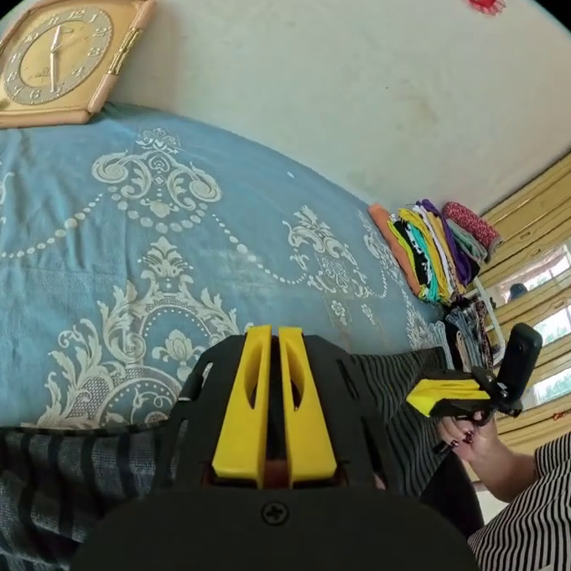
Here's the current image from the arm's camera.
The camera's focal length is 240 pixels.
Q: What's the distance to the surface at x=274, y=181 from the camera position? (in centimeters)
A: Close to 61.9 centimeters.
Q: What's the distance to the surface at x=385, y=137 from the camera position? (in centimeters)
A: Close to 83.5 centimeters.
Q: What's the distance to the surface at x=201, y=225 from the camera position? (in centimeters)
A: Close to 37.7 centimeters.
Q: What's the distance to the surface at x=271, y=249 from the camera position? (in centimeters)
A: Close to 45.1 centimeters.
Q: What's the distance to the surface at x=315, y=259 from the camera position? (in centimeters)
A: Close to 53.2 centimeters.
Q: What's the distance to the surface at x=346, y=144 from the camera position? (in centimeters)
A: Close to 83.6 centimeters.
